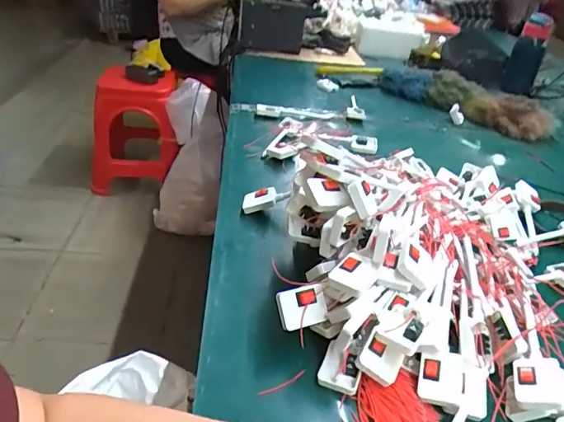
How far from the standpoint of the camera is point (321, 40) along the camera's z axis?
1.449 metres

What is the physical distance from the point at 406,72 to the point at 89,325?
1.133 metres

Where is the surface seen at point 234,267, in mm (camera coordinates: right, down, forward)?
(-58, 69, 569)

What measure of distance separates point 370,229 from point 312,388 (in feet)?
0.571

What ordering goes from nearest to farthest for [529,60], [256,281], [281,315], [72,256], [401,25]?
[281,315]
[256,281]
[529,60]
[72,256]
[401,25]

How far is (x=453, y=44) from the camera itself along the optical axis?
1.342m

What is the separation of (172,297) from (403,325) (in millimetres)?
1408

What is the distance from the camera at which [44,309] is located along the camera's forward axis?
4.418 ft

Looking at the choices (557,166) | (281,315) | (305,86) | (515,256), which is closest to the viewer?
(281,315)

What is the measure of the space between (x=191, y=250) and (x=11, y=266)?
572mm

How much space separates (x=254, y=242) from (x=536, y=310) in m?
0.337

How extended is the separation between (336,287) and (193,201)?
123.7 centimetres

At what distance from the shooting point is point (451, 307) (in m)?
0.483

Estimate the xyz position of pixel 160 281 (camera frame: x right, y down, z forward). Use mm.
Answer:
(-449, 260, 1716)

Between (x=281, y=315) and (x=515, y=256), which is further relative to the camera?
(x=515, y=256)

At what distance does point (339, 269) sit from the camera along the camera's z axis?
0.454 metres

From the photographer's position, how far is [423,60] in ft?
4.516

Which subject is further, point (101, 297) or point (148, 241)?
point (148, 241)

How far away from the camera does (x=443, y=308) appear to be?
0.475 metres

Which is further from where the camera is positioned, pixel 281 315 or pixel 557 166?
pixel 557 166

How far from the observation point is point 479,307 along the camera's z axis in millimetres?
487

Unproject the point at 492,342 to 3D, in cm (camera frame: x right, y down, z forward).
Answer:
(21.0, 13.1, 46.3)

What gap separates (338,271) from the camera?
451mm
